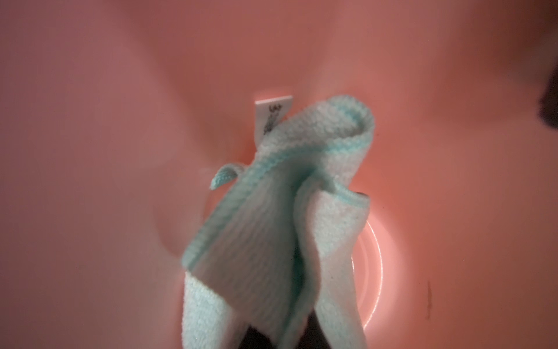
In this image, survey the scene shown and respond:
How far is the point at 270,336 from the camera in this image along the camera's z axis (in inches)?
2.42
